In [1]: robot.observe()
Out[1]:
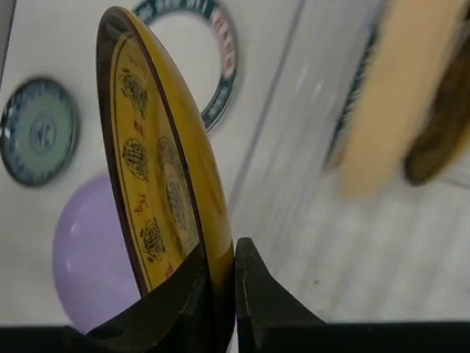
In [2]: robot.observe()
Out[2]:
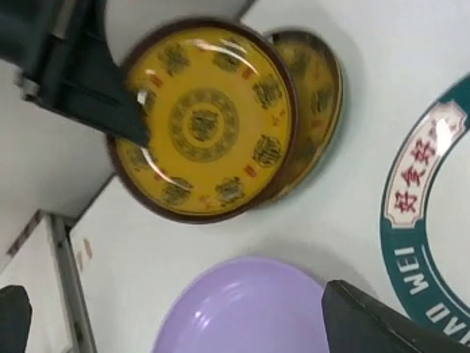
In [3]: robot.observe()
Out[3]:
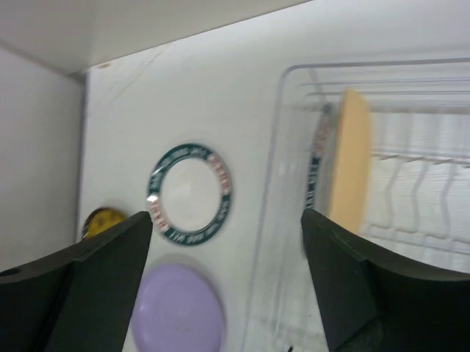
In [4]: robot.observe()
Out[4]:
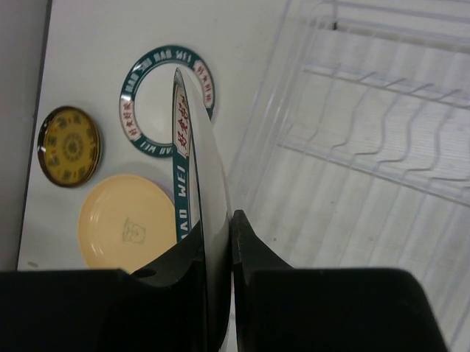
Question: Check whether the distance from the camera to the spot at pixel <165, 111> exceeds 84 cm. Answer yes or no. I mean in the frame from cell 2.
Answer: no

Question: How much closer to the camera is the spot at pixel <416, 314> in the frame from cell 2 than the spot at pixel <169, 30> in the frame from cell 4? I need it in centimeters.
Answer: 19.1 cm

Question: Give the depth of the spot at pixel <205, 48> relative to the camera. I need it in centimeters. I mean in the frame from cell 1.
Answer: 47.3 cm

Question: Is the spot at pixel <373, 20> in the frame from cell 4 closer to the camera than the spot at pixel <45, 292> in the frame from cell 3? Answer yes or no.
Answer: no

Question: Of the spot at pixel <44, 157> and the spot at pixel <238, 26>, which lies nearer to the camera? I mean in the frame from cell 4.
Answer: the spot at pixel <238, 26>

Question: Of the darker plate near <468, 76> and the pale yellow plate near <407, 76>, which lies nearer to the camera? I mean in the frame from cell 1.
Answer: the pale yellow plate

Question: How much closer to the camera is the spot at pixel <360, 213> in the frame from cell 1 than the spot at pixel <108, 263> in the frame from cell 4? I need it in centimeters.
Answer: 11.3 cm

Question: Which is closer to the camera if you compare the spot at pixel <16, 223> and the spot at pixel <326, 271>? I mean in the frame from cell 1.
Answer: the spot at pixel <326, 271>

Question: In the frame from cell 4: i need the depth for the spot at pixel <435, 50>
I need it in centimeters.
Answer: 35.2 cm

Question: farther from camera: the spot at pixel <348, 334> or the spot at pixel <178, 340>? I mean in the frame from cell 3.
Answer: the spot at pixel <178, 340>

